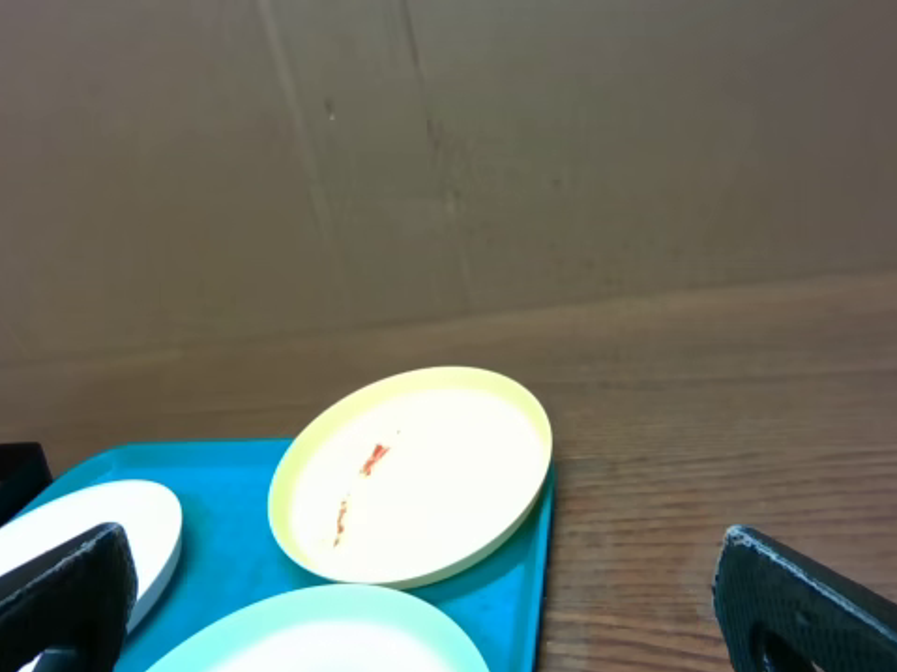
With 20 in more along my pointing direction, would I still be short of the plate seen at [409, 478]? no
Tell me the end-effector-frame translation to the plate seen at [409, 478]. left: 0.4 in, down: 7.1 in, forward: 9.9 in
